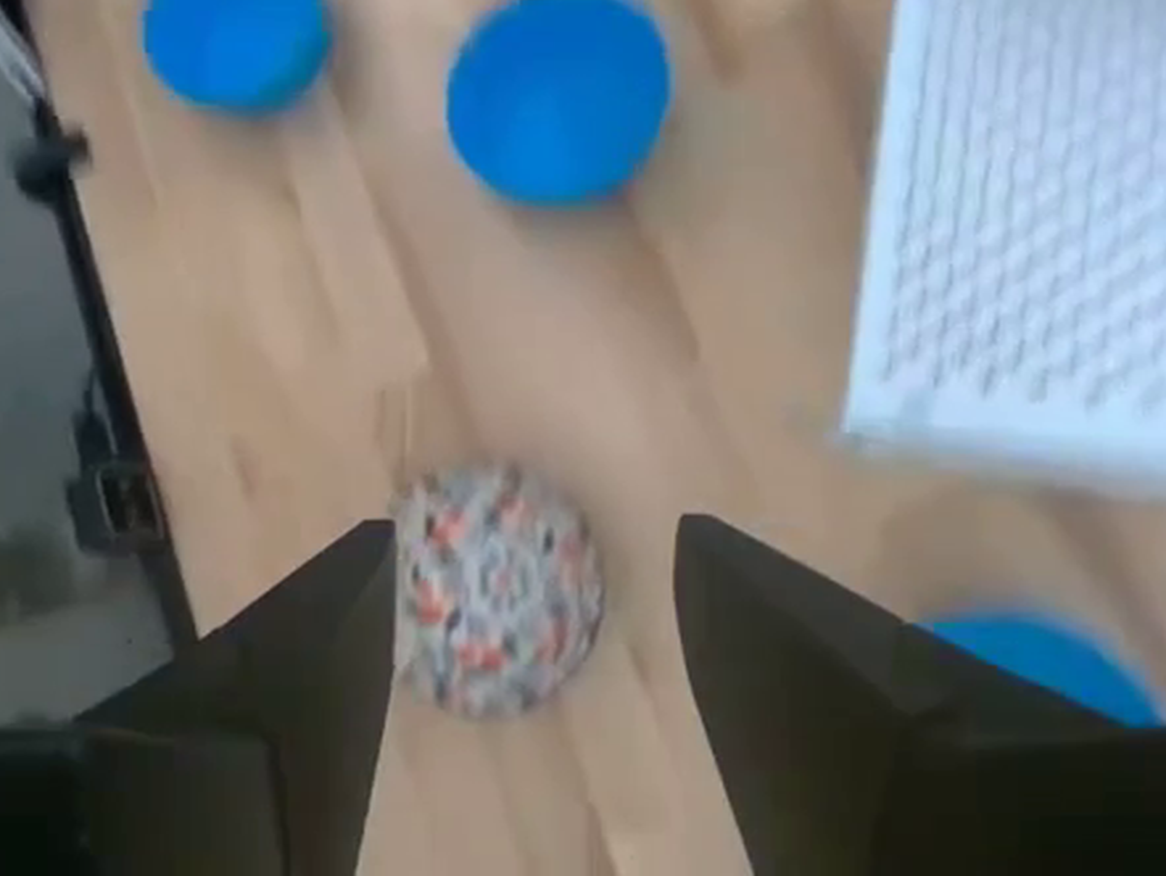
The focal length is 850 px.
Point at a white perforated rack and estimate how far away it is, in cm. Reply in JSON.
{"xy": [1082, 352], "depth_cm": 28.4}
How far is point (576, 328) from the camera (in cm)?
47.4
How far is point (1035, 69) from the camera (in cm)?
29.9
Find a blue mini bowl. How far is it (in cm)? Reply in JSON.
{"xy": [1030, 642], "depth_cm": 36.4}
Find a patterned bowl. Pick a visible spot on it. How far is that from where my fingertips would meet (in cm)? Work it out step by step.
Where the fingertips would meet: at (543, 551), depth ≈ 10.9 cm
Patterned bowl: at (502, 576), depth ≈ 40.3 cm
Forward = object depth - fingertip depth = 40.3 - 10.9 = 29.4 cm
Right of the fingertips ≈ 0.9 cm
Down from the fingertips ≈ 6.2 cm
Total distance = sqrt(forward^2 + right^2 + down^2) = sqrt(29.4^2 + 0.9^2 + 6.2^2) = 30.1 cm
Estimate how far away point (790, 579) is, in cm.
8.4
